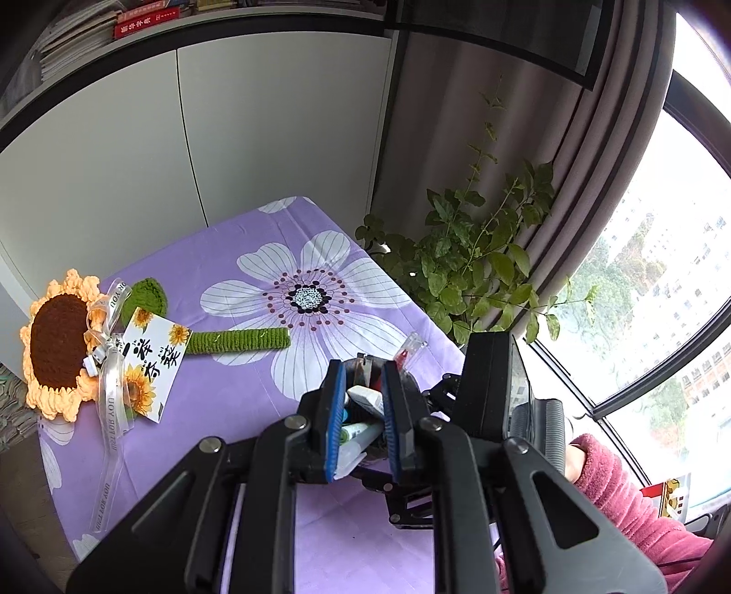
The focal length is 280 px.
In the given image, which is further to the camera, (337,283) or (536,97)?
(536,97)

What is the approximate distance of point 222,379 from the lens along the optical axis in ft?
0.861

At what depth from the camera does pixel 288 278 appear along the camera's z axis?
0.359m

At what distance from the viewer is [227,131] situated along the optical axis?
467mm

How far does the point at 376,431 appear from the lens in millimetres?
121

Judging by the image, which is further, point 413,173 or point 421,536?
point 413,173

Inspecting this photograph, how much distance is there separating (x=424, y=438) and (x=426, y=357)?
0.244m

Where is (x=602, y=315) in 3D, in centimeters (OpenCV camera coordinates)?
(122.6, 8.6, 107.8)

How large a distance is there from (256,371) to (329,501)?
15.2cm

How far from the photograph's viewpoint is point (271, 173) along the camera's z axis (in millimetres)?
624

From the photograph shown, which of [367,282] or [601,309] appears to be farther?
[601,309]

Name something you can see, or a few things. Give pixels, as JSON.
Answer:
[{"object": "sunflower", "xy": [60, 343]}]

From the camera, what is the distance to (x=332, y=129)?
2.084ft

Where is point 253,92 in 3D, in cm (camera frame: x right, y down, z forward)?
(-23.8, -43.1, 43.3)

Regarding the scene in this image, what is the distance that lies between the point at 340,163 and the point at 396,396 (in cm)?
77.9

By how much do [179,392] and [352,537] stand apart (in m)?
0.228

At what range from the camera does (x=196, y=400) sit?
0.793 feet

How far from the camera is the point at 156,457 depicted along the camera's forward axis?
19.1cm
